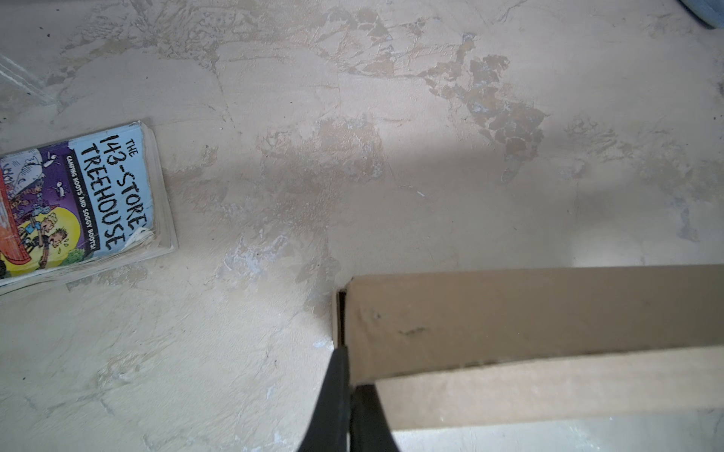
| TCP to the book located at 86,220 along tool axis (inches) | 6 |
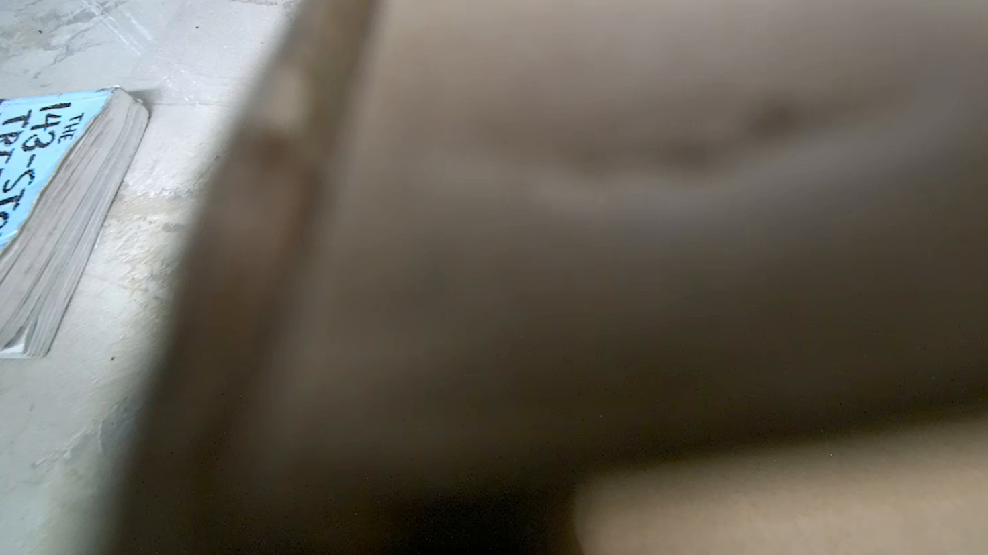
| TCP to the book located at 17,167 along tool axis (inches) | 6 |
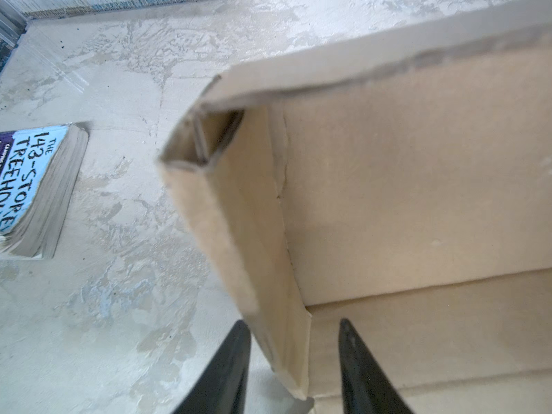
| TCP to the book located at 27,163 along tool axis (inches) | 6 |
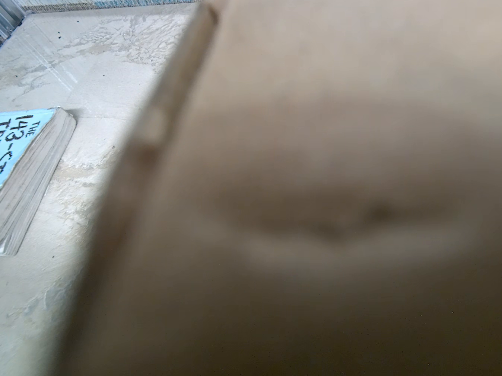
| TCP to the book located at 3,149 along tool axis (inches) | 6 |
